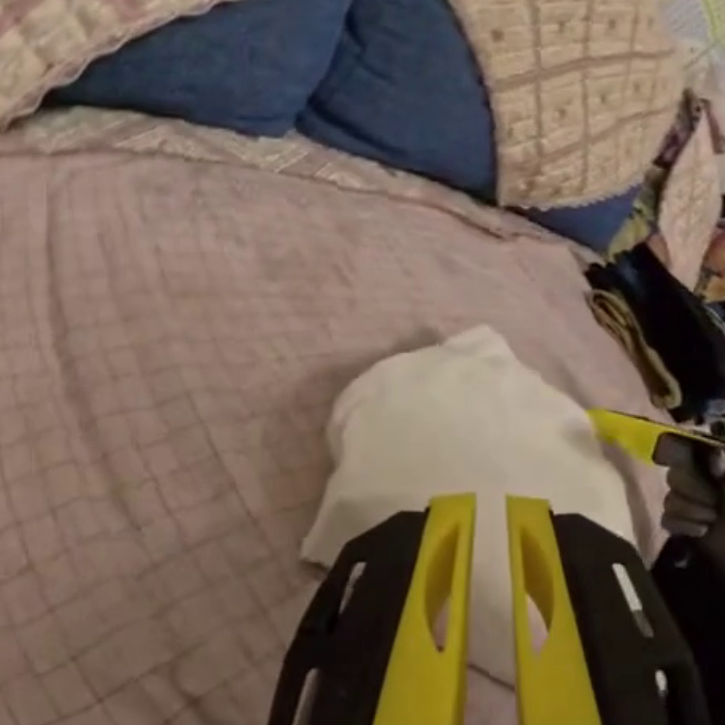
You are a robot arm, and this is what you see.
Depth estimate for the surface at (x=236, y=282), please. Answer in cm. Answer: It's 34.9 cm away.
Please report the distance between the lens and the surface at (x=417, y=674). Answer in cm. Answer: Its depth is about 6.3 cm.
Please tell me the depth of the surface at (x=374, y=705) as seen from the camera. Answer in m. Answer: 0.059 m from the camera.
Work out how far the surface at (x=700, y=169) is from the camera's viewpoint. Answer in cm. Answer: 129.4 cm.
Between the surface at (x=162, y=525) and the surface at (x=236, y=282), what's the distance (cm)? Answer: Roughly 19.8 cm.
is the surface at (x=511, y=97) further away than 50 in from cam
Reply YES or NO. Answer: NO.
